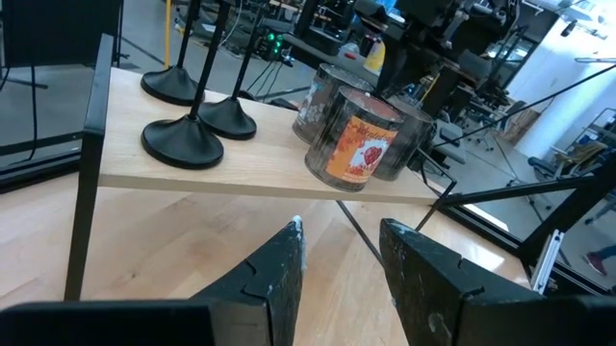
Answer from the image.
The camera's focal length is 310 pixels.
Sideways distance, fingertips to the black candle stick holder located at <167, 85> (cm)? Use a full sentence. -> The left/right displacement of the black candle stick holder located at <167, 85> relative to the tool tip is 16.8 centimeters to the left.
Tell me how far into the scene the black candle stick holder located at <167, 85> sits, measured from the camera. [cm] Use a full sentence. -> From the look of it, the black candle stick holder located at <167, 85> is 34.0 centimeters from the camera.
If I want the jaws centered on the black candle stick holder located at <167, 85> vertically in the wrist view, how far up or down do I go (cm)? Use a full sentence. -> The TCP, moving up or down in the tool frame to center on the black candle stick holder located at <167, 85>, needs to go 3.3 centimeters up.
